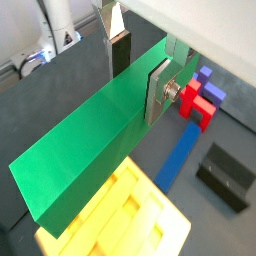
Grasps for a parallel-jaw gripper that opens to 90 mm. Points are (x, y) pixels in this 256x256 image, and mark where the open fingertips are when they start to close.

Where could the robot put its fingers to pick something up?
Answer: [[168, 151], [186, 167]]

